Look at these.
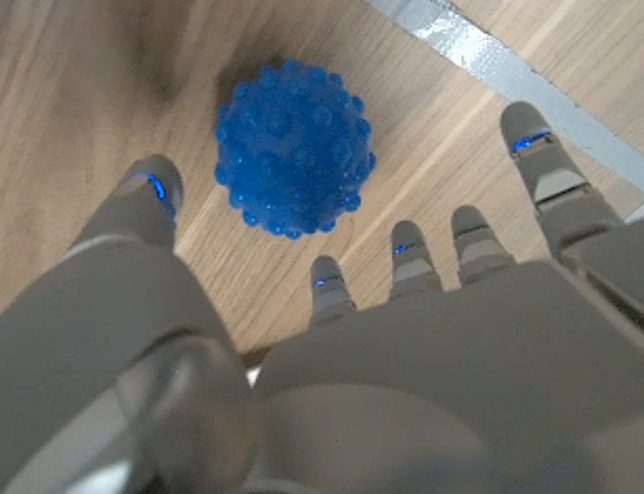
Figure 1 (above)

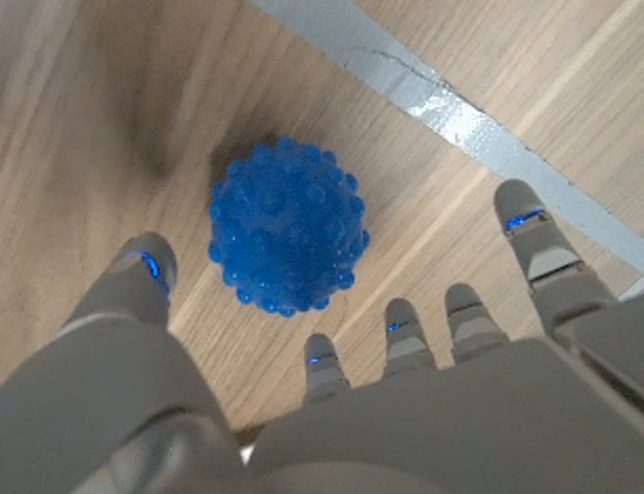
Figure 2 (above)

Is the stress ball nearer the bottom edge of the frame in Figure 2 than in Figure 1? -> Yes.
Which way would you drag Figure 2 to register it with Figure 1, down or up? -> Up.
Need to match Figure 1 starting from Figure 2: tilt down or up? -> Down.
